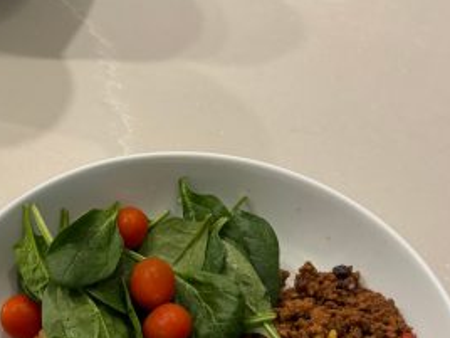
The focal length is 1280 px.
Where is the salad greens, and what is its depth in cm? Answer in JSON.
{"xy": [111, 316], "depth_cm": 60.8}
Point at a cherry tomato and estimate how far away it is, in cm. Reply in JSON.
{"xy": [168, 327], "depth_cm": 59.3}
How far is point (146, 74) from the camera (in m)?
0.767
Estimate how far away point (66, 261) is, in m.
0.597
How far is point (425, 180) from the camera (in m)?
0.720
